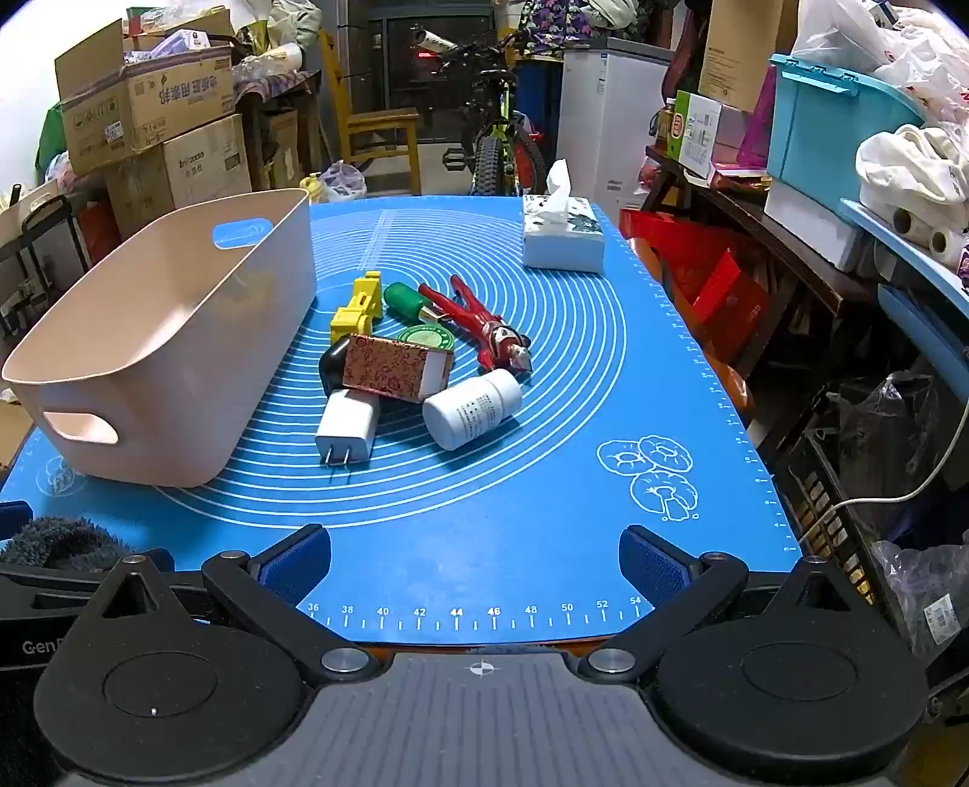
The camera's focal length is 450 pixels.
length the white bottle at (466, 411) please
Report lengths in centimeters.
Roughly 6.5 centimeters.

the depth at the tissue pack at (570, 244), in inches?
Roughly 17.9 inches.

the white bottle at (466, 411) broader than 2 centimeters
Yes.

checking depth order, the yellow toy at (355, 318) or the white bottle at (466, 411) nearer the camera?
The white bottle.

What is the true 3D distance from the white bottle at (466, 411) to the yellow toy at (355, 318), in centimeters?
Roughly 12.8 centimeters.

